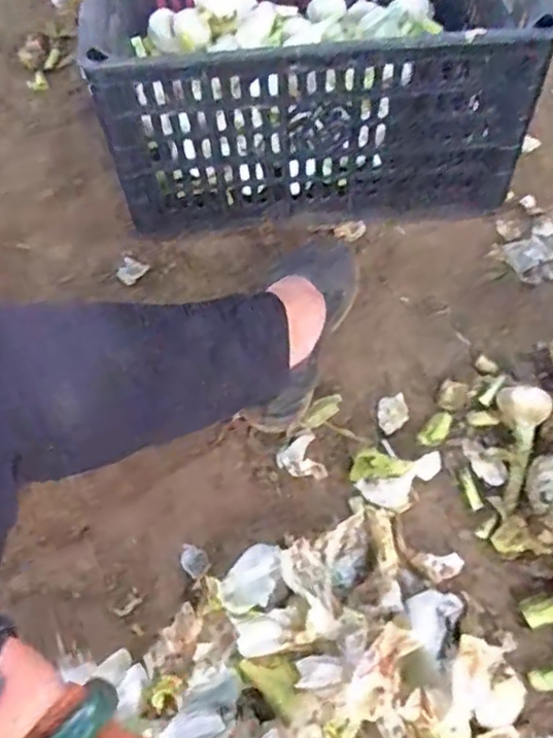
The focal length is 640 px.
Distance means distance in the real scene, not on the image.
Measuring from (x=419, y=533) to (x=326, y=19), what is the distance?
57.6 centimetres

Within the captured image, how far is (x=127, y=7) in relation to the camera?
74.7cm

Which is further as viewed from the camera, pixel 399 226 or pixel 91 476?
pixel 399 226

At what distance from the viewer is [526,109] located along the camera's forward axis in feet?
2.02

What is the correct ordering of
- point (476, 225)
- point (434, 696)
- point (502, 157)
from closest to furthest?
1. point (434, 696)
2. point (502, 157)
3. point (476, 225)

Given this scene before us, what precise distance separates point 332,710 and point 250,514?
18.5cm

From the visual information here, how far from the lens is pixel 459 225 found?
73.8 cm

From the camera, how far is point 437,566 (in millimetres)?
560

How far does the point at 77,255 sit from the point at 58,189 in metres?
0.10

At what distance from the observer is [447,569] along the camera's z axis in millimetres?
563

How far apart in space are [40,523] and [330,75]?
49.2 cm

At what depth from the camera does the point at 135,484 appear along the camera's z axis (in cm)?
62.3

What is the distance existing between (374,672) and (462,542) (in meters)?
0.15

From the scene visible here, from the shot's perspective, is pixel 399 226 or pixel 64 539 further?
pixel 399 226

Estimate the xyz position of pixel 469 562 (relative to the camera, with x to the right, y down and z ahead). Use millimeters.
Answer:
(173, 173, 581)

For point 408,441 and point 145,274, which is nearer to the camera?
point 408,441

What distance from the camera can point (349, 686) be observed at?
491 mm

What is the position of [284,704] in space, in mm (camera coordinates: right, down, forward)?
(6, 251, 490)

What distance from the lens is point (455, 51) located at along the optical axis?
22.31 inches

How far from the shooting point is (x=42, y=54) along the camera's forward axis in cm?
89.6

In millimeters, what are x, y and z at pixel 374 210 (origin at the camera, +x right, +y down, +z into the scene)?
(112, -182, 732)

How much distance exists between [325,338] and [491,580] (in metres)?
0.27

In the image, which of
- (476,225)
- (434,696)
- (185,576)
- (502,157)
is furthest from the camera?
(476,225)
